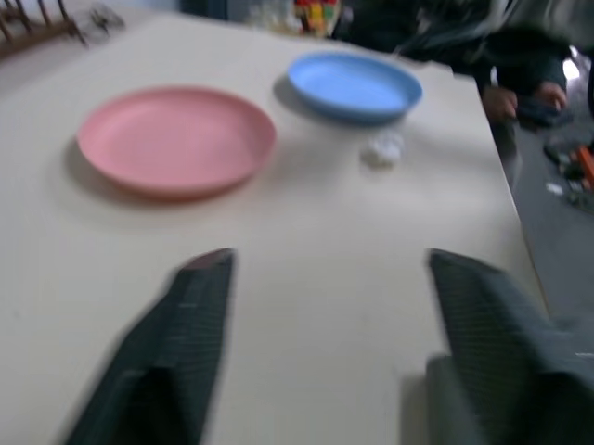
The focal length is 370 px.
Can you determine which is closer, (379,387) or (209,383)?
(209,383)

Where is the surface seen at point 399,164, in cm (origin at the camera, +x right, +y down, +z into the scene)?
(11.2, -6.7, 41.6)

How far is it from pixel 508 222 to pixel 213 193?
0.29 meters

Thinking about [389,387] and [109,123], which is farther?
[109,123]

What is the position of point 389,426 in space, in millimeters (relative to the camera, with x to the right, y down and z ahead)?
(51, 120, 211)

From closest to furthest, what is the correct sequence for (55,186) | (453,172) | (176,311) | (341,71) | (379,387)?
(176,311) → (379,387) → (55,186) → (453,172) → (341,71)

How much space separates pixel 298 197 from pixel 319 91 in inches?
9.59

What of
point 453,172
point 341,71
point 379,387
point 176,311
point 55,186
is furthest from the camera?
point 341,71

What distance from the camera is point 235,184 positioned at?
349mm

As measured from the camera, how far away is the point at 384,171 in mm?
402

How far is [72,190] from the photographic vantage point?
32.9 cm

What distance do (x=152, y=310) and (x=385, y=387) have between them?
0.20m

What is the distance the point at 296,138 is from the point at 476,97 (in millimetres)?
350

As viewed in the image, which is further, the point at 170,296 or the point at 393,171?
the point at 393,171

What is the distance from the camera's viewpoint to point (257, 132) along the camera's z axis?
0.41 meters

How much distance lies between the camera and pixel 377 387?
22.7 cm

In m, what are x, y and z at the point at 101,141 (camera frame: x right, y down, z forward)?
(-0.205, -0.084, 0.371)

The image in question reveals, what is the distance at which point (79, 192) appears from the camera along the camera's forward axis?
1.076ft

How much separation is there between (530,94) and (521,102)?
0.05 metres

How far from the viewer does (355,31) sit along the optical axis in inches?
34.83

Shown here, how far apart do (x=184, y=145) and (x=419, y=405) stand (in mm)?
329

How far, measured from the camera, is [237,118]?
0.43m

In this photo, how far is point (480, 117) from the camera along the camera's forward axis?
542 mm
